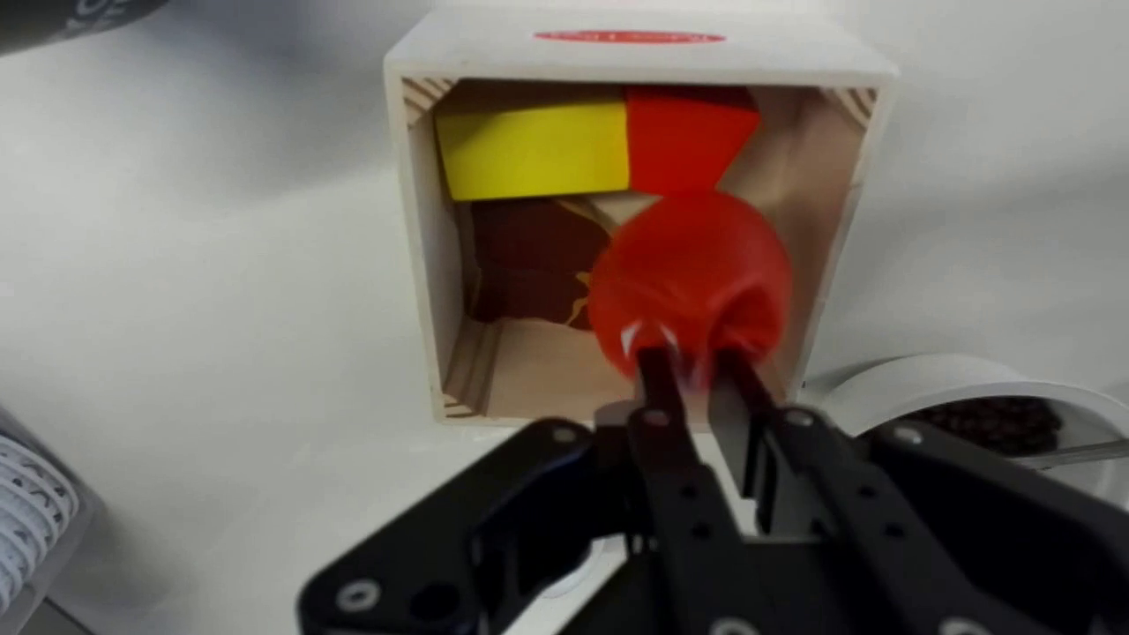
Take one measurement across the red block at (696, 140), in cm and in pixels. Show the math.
True span ≈ 3.7 cm
Endpoints: (628, 140), (747, 140)
Span in the image = 747 - 628 = 119 px
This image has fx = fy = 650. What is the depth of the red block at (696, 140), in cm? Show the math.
Distance = focal length × true span / span in the image = 650 × 3.7 / 119 = 20.2 cm
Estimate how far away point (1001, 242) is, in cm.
25.7
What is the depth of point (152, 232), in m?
0.261
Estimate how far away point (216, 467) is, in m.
0.350
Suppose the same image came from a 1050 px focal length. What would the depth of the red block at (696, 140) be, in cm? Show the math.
Distance = focal length × true span / span in the image = 1050 × 3.7 / 119 = 32.6 cm
